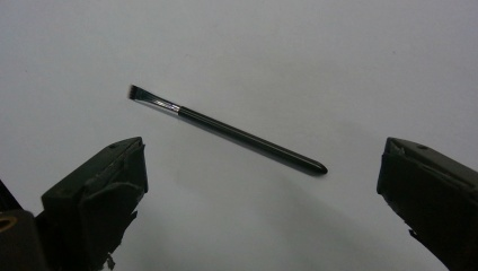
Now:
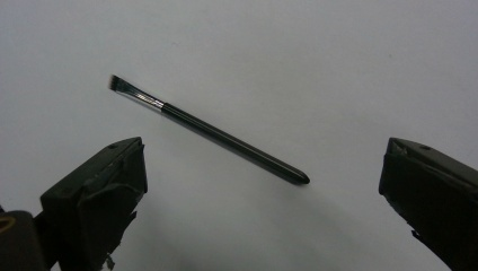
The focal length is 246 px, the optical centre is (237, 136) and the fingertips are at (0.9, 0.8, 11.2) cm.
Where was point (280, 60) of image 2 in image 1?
[288, 63]
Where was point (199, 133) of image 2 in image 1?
[215, 133]
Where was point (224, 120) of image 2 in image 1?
[239, 119]
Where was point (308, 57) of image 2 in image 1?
[315, 58]
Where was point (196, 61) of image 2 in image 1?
[209, 69]
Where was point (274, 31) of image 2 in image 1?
[281, 38]
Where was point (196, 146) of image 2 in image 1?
[213, 145]
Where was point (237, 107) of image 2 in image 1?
[250, 107]
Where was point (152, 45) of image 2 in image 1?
[167, 57]
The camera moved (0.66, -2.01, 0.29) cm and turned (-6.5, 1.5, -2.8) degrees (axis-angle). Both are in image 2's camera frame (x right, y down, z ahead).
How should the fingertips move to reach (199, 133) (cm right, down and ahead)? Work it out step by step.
Match in image 1: (215, 133)
Lens distortion: small
Corrected for the turn = (215, 133) rotated by (6.5, -1.5, 2.8) degrees = (209, 104)
Shift in y = 104 - 133 = -29 px
Pixels from centre = 104 - 136 = -32 px
Depth = (focal length * move down - pixels from centre * move ahead) / shift = (246 * (-2.01) - (-32) * 0.29) / (-29) = (-494.46 - (-9.28)) / (-29) = -485.18 / (-29) = 16.7 cm
Right of the camera = (x - centre x) * depth / focal length = (199 - 237) * 16.7 / 246 = -2.6 cm
Down from the camera = (y - centre y) * depth / focal length = (133 - 136) * 16.7 / 246 = -0.2 cm
Offset = (right, down, depth) - fingertips = (-2.6, -0.2, 16.7) - (0.9, 0.8, 11.2) = (-3.5, -1.0, 5.5) cm
Would closing now pinch that exact spot? no
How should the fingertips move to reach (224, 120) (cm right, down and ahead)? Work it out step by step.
Match in image 1: (239, 119)
Lens distortion: small
Corrected for the turn = (239, 119) rotated by (6.5, -1.5, 2.8) degrees = (234, 91)
Shift in y = 91 - 120 = -29 px
Pixels from centre = 91 - 136 = -45 px
Depth = (focal length * move down - pixels from centre * move ahead) / shift = (246 * (-2.01) - (-45) * 0.29) / (-29) = (-494.46 - (-13.05)) / (-29) = -481.41 / (-29) = 16.6 cm
Right of the camera = (x - centre x) * depth / focal length = (224 - 237) * 16.6 / 246 = -0.9 cm
Down from the camera = (y - centre y) * depth / focal length = (120 - 136) * 16.6 / 246 = -1.1 cm
Offset = (right, down, depth) - fingertips = (-0.9, -1.1, 16.6) - (0.9, 0.8, 11.2) = (-1.8, -1.9, 5.4) cm
Would closing now pinch that exact spot? no
